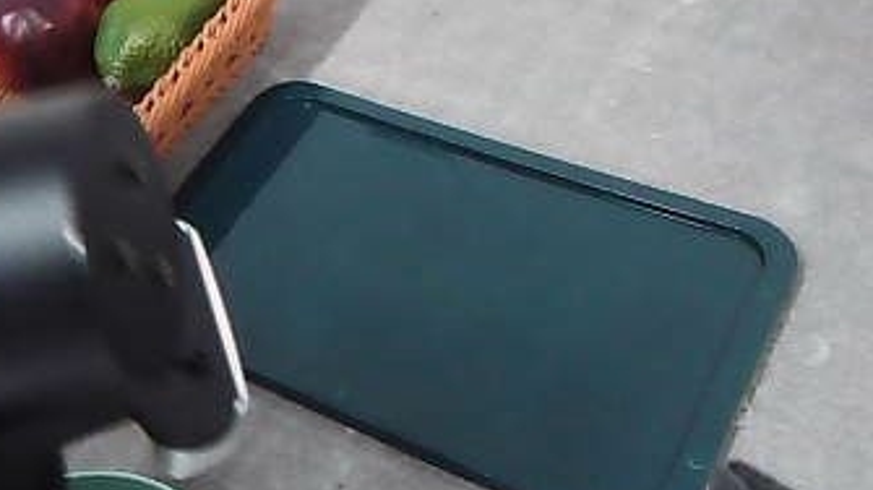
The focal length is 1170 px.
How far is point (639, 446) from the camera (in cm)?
44.7
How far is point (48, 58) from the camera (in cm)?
58.7
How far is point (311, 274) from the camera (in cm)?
52.6
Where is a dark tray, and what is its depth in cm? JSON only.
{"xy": [548, 327], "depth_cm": 48.8}
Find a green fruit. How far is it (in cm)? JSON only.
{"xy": [170, 1], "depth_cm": 57.8}
